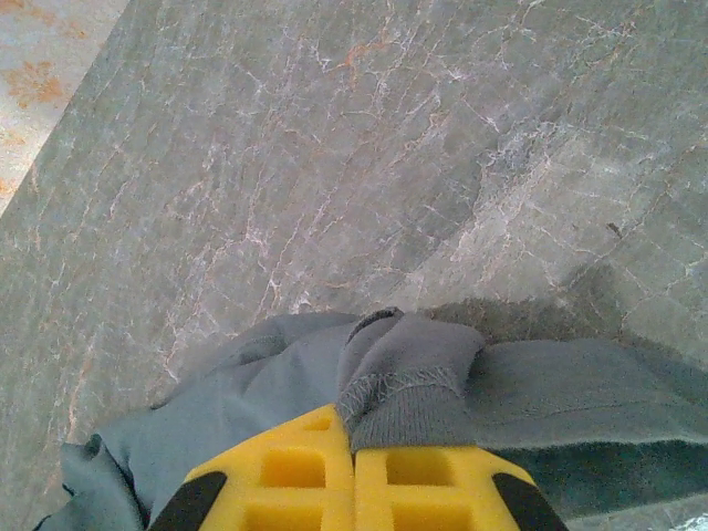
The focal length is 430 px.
Which is nearest the camera out of the point at (499, 486) and the point at (604, 187)? Answer: The point at (499, 486)
Going by depth from the camera, is the point at (200, 105) the nearer one relative to the point at (516, 62)? (yes/no) Answer: No
Guess how far the point at (100, 305) is from the lens. Answer: 429 mm
I wonder if the point at (404, 116) is further away from the camera than the point at (212, 29). (yes/no) Answer: No
What is the Euclidean distance between the point at (200, 105) and the point at (499, 486)? Answer: 391 mm
